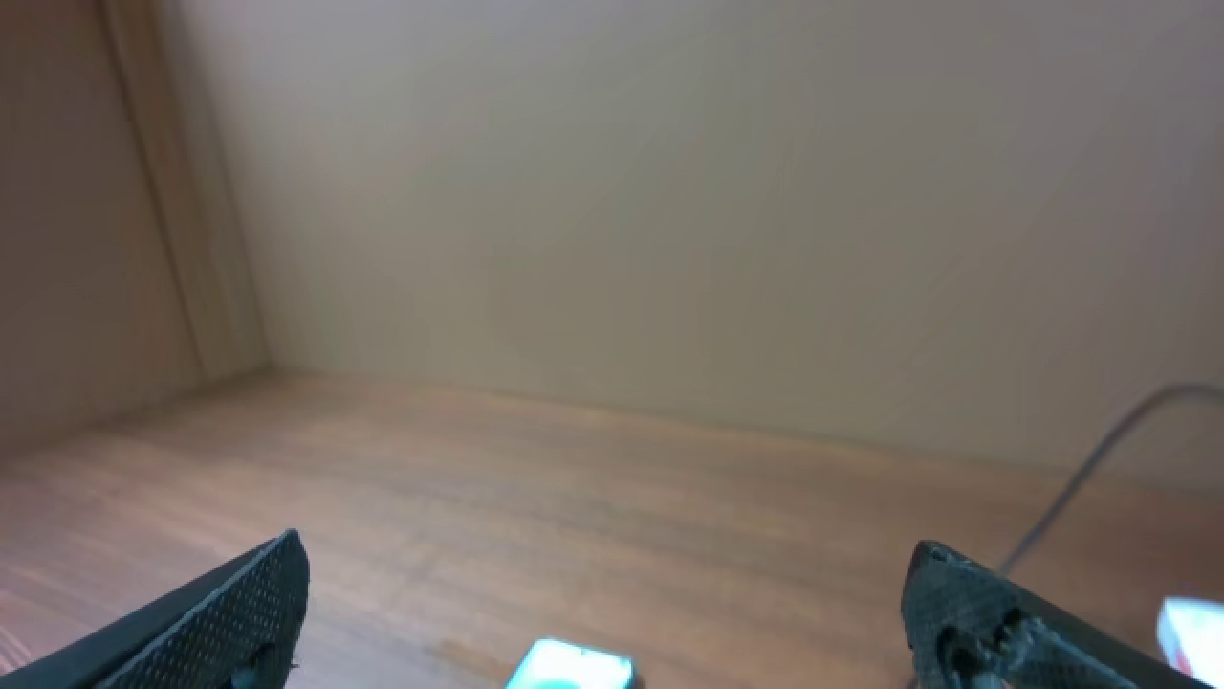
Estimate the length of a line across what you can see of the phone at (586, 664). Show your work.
Actual size: about 6.7 cm
Edges: (521, 664), (632, 664)
Size in pixels = 632 - 521 = 111 px
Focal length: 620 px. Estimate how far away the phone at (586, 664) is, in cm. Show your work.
Distance from the camera = focal length * actual size / size in pixels = 620 * 6.7 / 111 = 37.4 cm
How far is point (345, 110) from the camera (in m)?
0.802
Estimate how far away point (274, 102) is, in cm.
85.7
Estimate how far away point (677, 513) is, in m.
0.529
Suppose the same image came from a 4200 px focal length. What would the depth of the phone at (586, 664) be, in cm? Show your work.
Distance from the camera = focal length * actual size / size in pixels = 4200 * 6.7 / 111 = 253.5 cm
